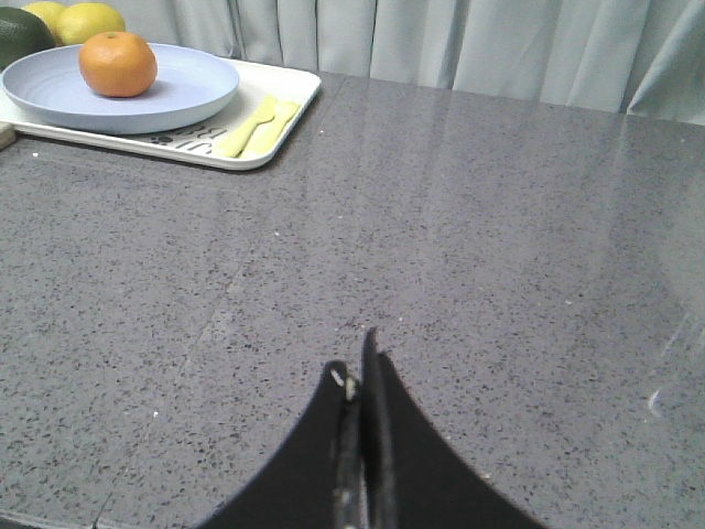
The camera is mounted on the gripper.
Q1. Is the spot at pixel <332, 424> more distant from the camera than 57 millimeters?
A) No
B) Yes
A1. B) Yes

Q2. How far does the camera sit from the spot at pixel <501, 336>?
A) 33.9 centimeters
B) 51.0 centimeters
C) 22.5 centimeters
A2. A) 33.9 centimeters

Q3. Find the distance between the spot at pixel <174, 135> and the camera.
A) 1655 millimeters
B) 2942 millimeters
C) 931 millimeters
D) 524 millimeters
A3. D) 524 millimeters

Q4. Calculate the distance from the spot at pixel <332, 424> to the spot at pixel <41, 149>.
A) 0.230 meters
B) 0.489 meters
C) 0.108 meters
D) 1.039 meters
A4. B) 0.489 meters

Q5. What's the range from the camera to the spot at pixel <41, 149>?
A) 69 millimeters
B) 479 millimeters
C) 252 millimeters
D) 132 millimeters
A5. B) 479 millimeters

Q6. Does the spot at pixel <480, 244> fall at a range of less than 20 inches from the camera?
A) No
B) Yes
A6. B) Yes

